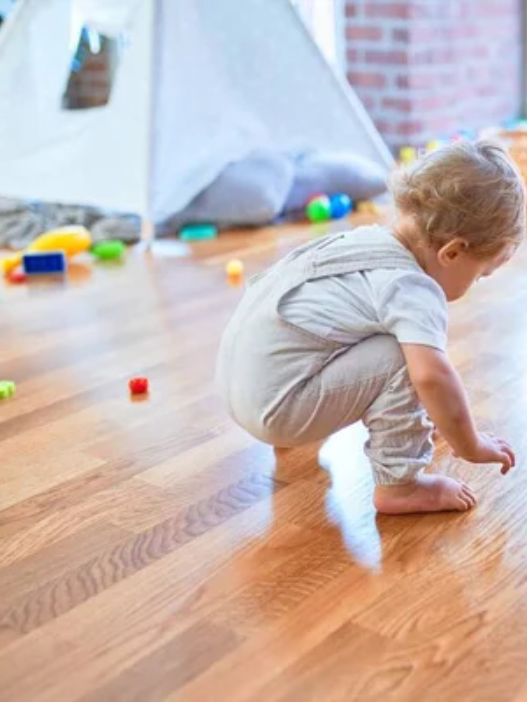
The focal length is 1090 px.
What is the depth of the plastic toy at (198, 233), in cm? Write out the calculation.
Endpoints: (178, 234), (218, 231)
True span ≈ 9.9 cm
Apparent span = √((218 − 178)² + (234 − 231)²) = 40 px
Depth = focal length × true span / apparent span = 1090 × 9.9 / 40 = 269.8 cm
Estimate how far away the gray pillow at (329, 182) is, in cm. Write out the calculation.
Endpoints: (287, 194), (388, 179)
True span ≈ 27.8 cm
Apparent span = √((388 − 287)² + (194 − 179)²) = 102 px
Depth = focal length × true span / apparent span = 1090 × 27.8 / 102 = 297.1 cm
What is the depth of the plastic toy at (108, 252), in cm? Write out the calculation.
Endpoints: (90, 251), (126, 249)
True span ≈ 8.3 cm
Apparent span = √((126 − 90)² + (251 − 249)²) = 36 px
Depth = focal length × true span / apparent span = 1090 × 8.3 / 36 = 251.3 cm
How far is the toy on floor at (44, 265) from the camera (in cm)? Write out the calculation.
Endpoints: (21, 264), (66, 262)
True span ≈ 9.8 cm
Apparent span = √((66 − 21)² + (264 − 262)²) = 45 px
Depth = focal length × true span / apparent span = 1090 × 9.8 / 45 = 237.4 cm
